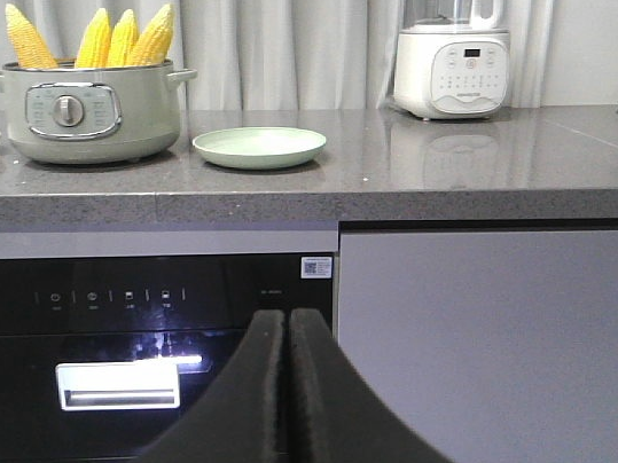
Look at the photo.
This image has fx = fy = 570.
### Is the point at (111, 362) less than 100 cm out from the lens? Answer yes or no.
Yes

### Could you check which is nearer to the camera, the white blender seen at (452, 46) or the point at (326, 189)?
point at (326, 189)

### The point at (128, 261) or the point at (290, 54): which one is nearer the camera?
point at (128, 261)

